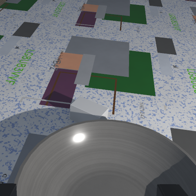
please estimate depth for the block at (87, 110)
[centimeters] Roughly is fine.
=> 33 cm.
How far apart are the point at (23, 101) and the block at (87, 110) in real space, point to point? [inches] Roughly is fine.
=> 4 in.
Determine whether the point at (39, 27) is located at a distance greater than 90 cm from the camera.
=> No.
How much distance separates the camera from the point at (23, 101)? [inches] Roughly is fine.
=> 15 in.
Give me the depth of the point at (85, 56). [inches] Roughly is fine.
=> 20 in.
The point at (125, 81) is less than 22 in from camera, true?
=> Yes.
